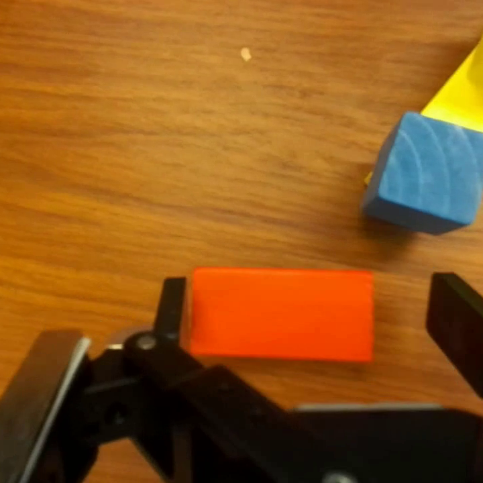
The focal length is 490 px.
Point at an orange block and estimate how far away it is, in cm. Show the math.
Pixel: (281, 314)
Endpoints: (276, 358), (279, 268)
Span in pixels = √((279 - 276)² + (358 - 268)²) = 90 px
Real span ≈ 3.0 cm
Distance from the camera = focal length · real span / span in pixels = 490 · 3.0 / 90 = 16.3 cm
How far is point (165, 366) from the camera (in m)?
0.105
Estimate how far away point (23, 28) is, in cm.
21.6
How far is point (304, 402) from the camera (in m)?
0.188
